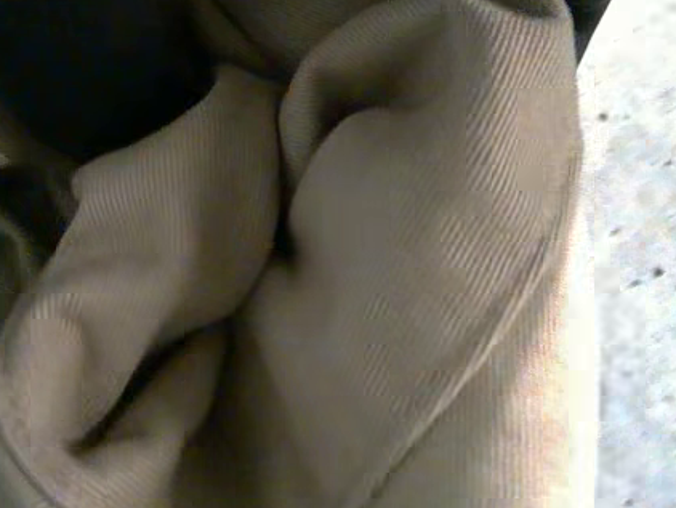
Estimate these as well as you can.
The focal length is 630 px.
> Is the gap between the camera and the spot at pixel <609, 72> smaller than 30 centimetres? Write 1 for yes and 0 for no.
0
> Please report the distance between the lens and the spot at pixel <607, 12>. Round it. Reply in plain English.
The distance from the camera to the spot at pixel <607, 12> is 56 centimetres.
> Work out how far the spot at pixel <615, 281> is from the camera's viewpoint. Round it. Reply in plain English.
In camera coordinates, the spot at pixel <615, 281> has a depth of 49 centimetres.
